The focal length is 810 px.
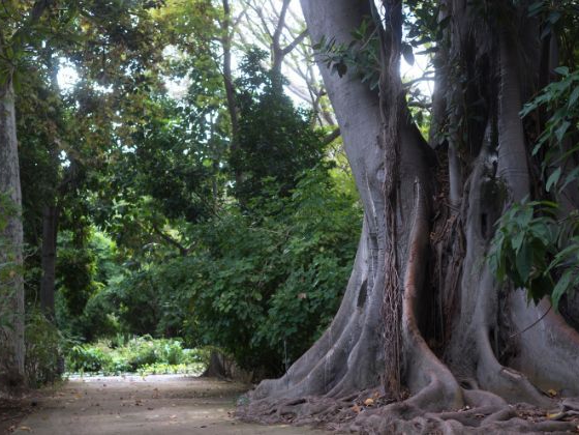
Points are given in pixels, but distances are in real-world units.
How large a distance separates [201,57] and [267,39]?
24.3ft

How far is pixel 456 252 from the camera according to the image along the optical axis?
9.54 metres

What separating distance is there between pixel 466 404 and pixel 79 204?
1691 cm

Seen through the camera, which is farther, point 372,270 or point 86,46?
point 86,46

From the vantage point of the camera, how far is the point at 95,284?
30950 millimetres

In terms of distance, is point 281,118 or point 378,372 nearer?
point 378,372

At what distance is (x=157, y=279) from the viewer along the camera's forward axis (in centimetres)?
1624

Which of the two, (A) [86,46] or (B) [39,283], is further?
(B) [39,283]

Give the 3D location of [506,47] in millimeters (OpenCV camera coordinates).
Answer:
(2509, -1970, 9444)

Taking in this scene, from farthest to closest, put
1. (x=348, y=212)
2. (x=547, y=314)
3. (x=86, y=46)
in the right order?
1. (x=86, y=46)
2. (x=348, y=212)
3. (x=547, y=314)

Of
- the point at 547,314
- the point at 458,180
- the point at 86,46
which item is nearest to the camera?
the point at 547,314

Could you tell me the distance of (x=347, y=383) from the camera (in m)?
9.30

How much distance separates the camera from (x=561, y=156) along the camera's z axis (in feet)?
15.1

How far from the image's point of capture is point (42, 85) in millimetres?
17705

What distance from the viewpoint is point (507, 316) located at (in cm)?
876

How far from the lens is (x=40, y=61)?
17.1 meters

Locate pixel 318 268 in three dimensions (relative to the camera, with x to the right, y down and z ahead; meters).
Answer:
(0.46, 0.80, 12.81)

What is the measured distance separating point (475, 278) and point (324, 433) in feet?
8.60

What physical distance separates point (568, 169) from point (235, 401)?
19.9ft

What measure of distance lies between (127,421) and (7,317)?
186 cm

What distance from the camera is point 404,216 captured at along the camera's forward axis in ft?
32.5

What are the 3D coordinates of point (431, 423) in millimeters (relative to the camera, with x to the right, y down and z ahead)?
(1192, 1721, 6835)

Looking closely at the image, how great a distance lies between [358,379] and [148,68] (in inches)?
439
